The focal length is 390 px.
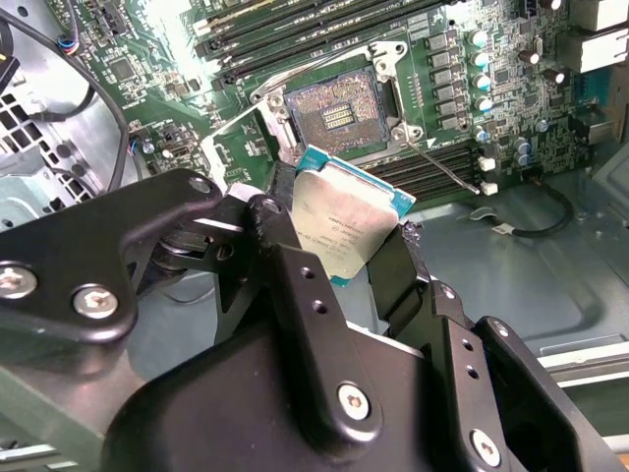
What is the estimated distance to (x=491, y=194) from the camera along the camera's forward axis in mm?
291

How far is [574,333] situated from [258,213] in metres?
0.17

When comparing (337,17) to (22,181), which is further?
(337,17)

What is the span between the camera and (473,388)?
0.254ft

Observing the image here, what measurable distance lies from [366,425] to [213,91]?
0.786 ft

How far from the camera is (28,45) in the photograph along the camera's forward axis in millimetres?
250

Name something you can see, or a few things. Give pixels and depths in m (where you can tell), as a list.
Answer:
- cpu [349, 221]: 0.145 m
- thin wire locking lever [453, 176]

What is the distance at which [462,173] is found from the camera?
0.28 m

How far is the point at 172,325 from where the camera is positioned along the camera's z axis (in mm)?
290

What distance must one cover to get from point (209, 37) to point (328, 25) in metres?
0.07

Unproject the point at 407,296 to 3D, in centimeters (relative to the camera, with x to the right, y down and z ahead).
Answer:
(2.9, 1.9, 12.1)

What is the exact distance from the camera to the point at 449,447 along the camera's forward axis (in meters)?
0.07

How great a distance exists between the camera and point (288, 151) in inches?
10.57

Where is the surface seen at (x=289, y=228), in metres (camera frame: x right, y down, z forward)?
(-0.006, -0.001, 0.106)

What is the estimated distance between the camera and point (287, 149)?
10.53 inches

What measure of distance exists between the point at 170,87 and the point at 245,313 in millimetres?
208

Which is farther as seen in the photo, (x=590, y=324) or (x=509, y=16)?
(x=509, y=16)

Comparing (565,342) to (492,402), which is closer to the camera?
(492,402)
